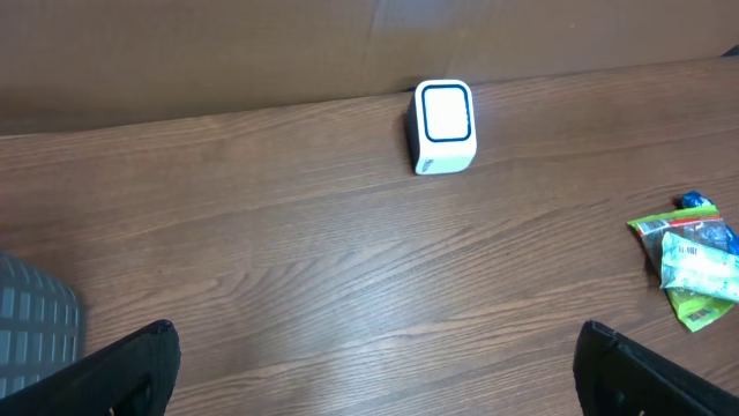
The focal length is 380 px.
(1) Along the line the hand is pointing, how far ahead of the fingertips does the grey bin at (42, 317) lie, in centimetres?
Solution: I'd say 20.4 cm.
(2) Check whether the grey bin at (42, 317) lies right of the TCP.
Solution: no
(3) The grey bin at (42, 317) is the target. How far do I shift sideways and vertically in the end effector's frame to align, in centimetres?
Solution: Go 31.9 cm left and 17.9 cm down.
